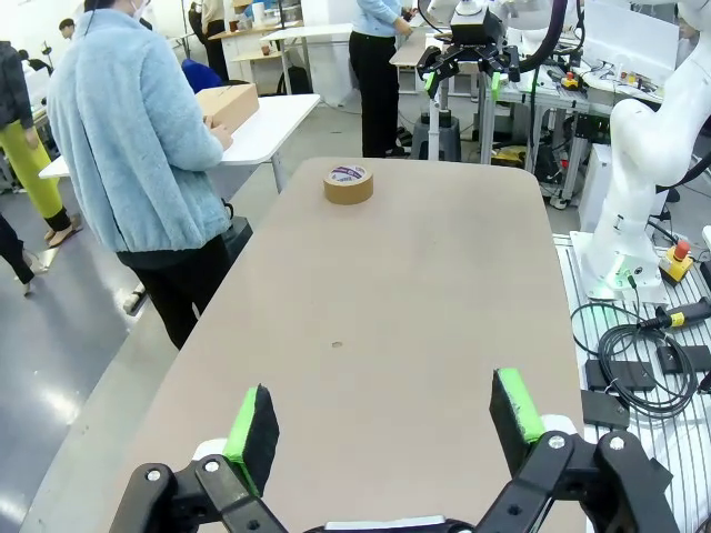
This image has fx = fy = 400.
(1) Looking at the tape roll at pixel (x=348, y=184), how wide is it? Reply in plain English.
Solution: That'd be about 106 millimeters.
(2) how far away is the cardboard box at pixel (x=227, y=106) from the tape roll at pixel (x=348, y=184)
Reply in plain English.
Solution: Approximately 666 millimeters.
